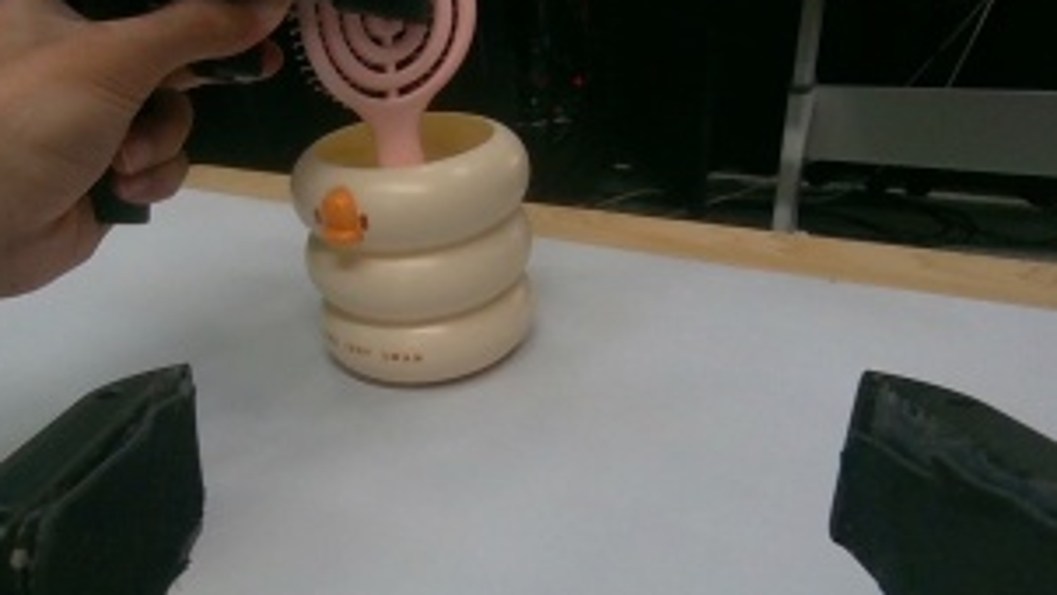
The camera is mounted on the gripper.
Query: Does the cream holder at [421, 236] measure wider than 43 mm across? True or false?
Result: True.
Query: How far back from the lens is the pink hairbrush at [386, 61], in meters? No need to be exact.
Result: 0.29 m.
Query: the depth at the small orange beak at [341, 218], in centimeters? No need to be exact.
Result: 29 cm.
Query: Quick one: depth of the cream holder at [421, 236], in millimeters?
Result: 298 mm.
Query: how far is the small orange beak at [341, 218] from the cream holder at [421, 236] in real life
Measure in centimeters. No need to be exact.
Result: 3 cm.
